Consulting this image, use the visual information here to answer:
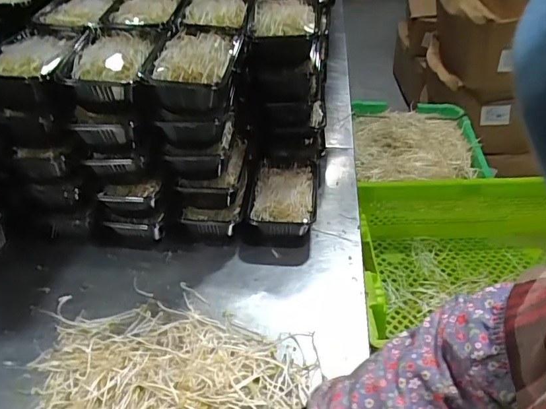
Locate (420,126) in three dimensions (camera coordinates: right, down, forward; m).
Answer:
(0.490, -0.259, 1.505)

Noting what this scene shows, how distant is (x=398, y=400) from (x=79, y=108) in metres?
0.570

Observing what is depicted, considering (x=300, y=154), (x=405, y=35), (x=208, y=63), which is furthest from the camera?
(x=405, y=35)

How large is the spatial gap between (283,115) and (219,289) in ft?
1.119

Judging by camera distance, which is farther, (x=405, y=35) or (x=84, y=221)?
(x=405, y=35)

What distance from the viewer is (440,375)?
1.375 feet

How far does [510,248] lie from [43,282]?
1.038 metres

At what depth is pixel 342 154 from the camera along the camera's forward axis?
109.5cm

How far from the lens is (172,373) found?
2.066 ft

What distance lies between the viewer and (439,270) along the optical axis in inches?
42.61

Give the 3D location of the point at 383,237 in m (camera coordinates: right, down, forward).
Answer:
(0.277, 0.084, 1.145)

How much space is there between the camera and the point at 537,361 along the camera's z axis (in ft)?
1.070

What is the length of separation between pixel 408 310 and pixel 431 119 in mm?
827

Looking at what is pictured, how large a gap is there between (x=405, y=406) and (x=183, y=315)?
392mm

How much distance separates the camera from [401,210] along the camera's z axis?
3.626ft

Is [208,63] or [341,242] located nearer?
[208,63]

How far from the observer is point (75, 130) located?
0.687m

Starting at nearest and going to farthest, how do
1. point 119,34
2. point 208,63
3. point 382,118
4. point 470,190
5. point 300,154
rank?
point 208,63
point 119,34
point 300,154
point 470,190
point 382,118

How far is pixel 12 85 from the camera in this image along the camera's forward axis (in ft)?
2.141

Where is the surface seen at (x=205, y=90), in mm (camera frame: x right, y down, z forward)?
(-91, -155, 620)

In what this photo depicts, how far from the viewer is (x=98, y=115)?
680mm

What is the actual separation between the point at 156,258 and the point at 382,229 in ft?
1.893
